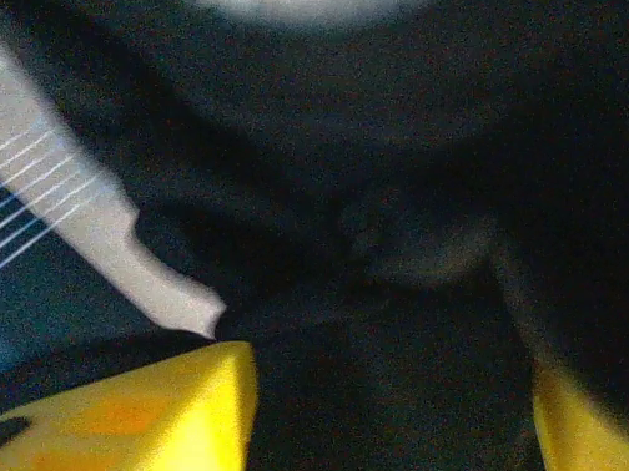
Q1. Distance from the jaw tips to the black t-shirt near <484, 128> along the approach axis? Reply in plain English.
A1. The gripper's remaining advance to be level with the black t-shirt near <484, 128> is 0.7 inches.

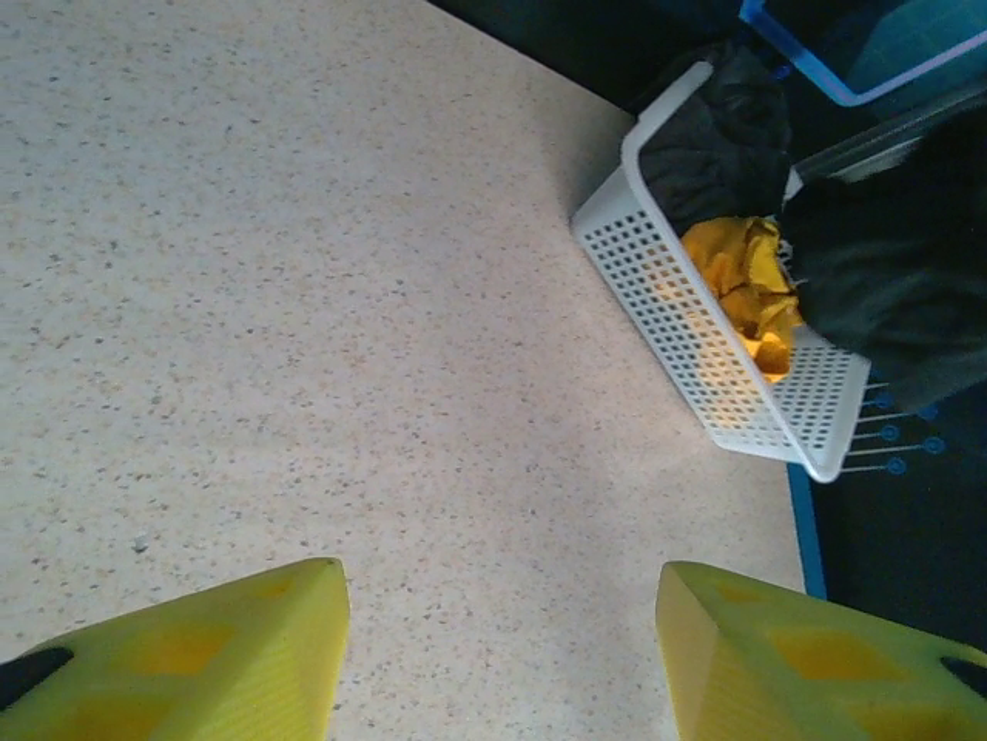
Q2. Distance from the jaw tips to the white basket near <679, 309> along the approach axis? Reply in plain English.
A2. The gripper's remaining advance to be level with the white basket near <679, 309> is 15.5 inches.

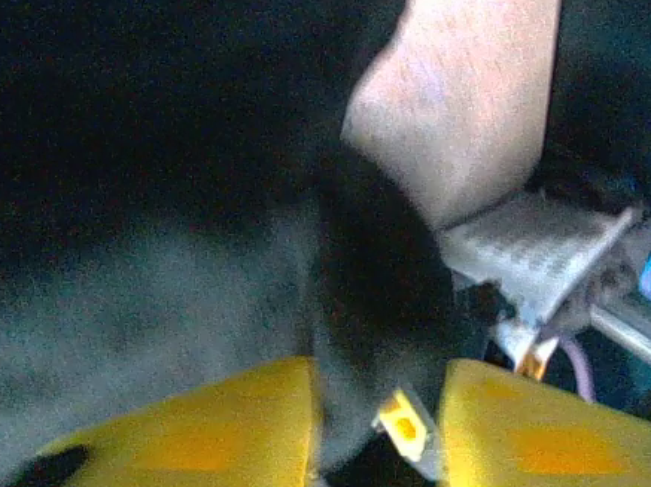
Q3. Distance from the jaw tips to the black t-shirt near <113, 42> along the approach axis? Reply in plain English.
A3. The gripper's remaining advance to be level with the black t-shirt near <113, 42> is 3.1 inches.

